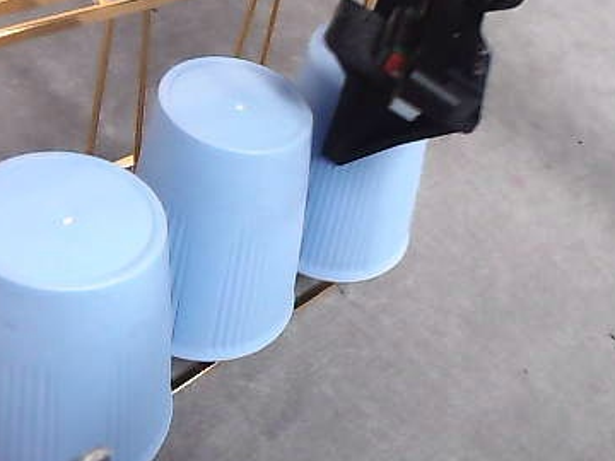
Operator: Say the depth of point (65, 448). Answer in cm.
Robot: 26.7
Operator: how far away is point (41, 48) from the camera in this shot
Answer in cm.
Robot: 50.3
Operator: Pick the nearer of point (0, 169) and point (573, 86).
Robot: point (0, 169)
